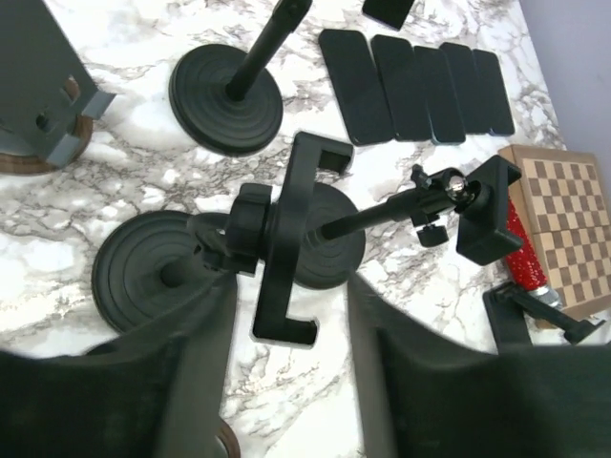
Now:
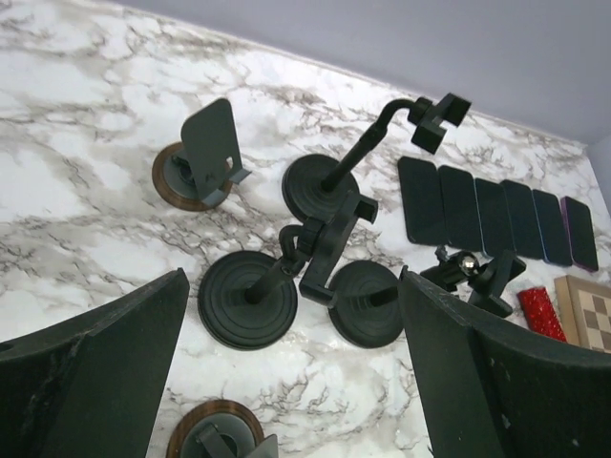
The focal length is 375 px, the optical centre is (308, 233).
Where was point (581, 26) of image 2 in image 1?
out of view
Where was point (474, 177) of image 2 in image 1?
[413, 46]
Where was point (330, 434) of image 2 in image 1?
[307, 397]
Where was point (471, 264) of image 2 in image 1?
[459, 186]
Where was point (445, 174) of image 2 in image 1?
[380, 47]
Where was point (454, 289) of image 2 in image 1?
[437, 218]
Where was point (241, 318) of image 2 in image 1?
[163, 309]
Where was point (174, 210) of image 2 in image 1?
[7, 179]
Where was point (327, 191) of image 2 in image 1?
[238, 99]
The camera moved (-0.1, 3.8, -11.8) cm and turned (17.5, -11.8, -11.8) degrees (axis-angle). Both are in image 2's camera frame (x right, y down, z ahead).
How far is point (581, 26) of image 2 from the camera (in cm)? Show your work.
Same point in image 1: out of view, so can't triangulate
Depth: about 57.7 cm
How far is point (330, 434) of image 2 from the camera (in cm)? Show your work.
Same point in image 1: (307, 397)
Lens distortion: small
With the camera's turn undone = (307, 397) rotated by (-17.5, 11.8, 11.8) degrees = (338, 567)
Disparity in y = 567 - 434 = 133 px
Pixels from centre = 567 - 233 = 334 px
Depth = (focal length * move down - pixels from centre * move ahead) / disparity = (375 * 3.8 - 334 * (-11.8)) / 133 = (1425 - (-3941.2)) / 133 = 5366.2 / 133 = 40.3 cm
